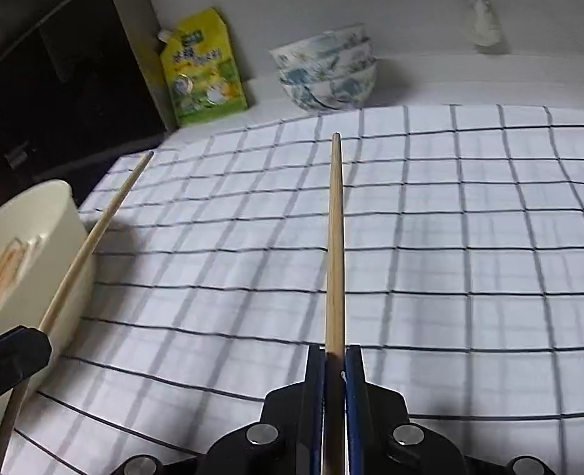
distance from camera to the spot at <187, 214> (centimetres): 36.5
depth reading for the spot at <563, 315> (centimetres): 17.1
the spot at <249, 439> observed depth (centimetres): 7.4
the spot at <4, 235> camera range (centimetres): 39.1
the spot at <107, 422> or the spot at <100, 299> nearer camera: spot at <107, 422>
